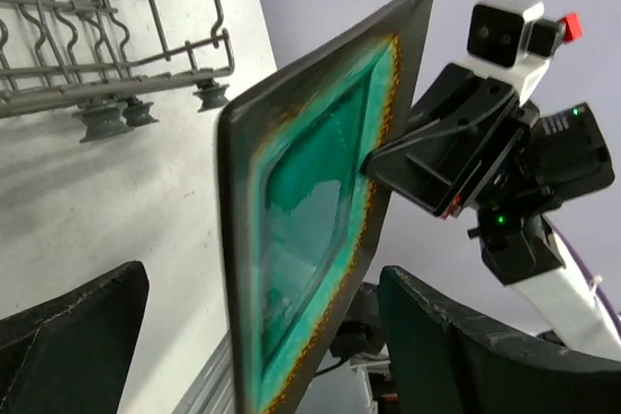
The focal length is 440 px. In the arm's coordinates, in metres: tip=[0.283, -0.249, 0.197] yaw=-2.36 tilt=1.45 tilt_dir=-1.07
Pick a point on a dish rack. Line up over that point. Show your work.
Dish rack: pixel (80, 65)
Going straight down, the gripper lands at: (258, 274)
Gap right in the picture ≈ 0.045 m (measured in the arm's xy plane; from this camera angle, the point appears left of the landing spot)
Gap up in the picture ≈ 0.185 m
Picture right, in the arm's axes = (cos(yaw), sin(yaw)) = (cos(-2.36), sin(-2.36)) = (-0.710, -0.704)
Picture up, in the arm's axes = (-sin(yaw), cos(yaw)) = (0.704, -0.710)
Move = gap right * picture right + gap up * picture up = 0.045 * (-0.710, -0.704) + 0.185 * (0.704, -0.710) = (0.098, -0.163) m
New position = tip + move = (0.283, -0.249) + (0.098, -0.163) = (0.381, -0.412) m
Length of the move = sqrt(0.098^2 + (-0.163)^2) = 0.190 m
Lined up before the move (within 0.02 m)? 0.190 >= 0.02, so no
